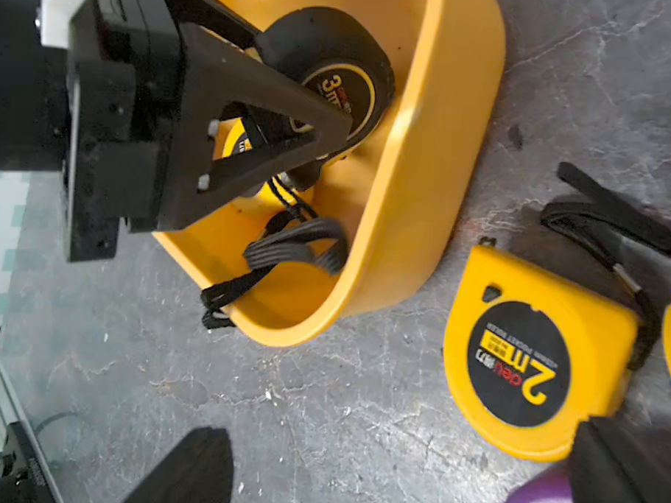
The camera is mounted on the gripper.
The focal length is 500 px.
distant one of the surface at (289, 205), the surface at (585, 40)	the surface at (289, 205)
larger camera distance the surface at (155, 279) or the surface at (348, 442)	the surface at (155, 279)
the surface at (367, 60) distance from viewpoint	8 in
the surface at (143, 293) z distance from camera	17 in
